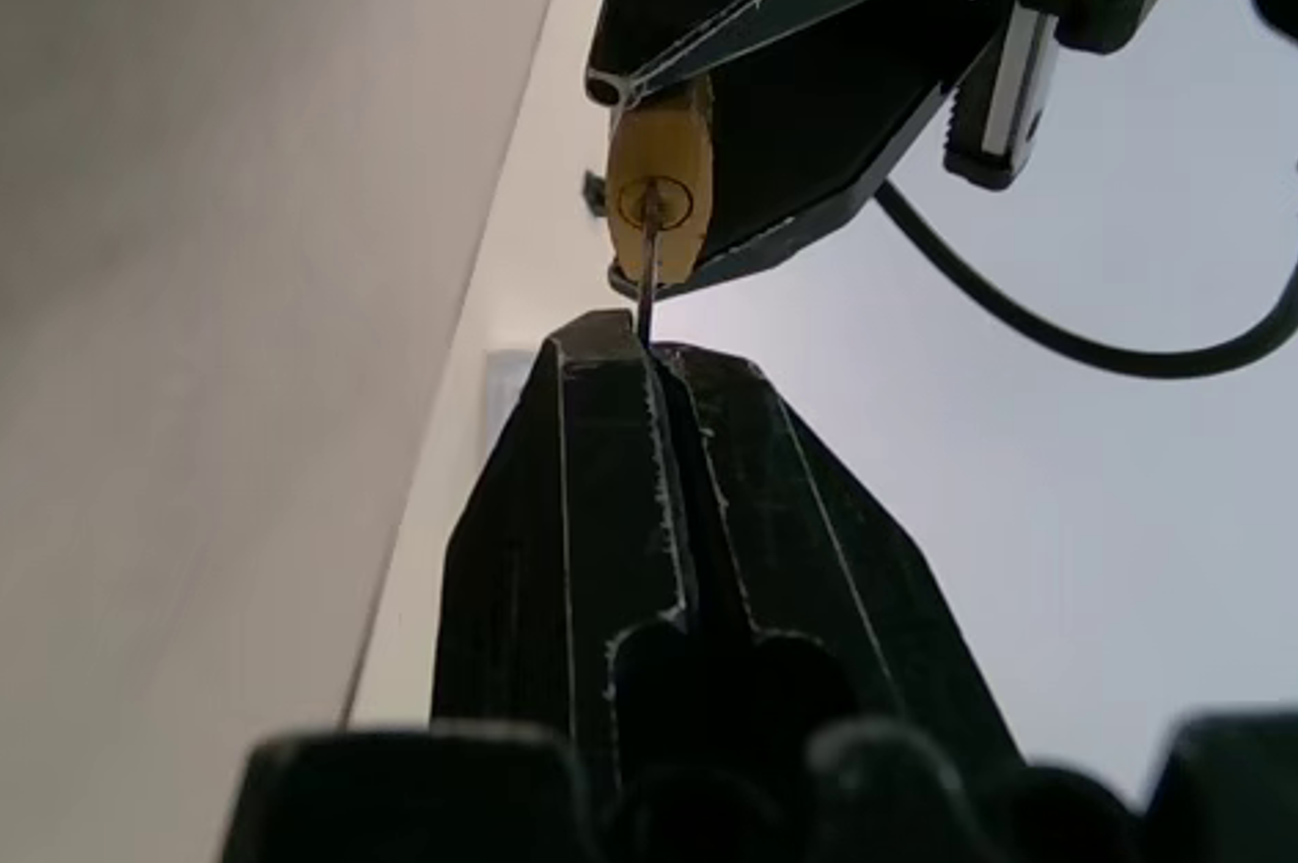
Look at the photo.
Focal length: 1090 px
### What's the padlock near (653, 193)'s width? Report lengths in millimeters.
I'd estimate 10 mm.

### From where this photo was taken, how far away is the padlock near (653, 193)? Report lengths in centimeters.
I'd say 10.3 cm.

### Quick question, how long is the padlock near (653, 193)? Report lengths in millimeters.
Looks like 18 mm.

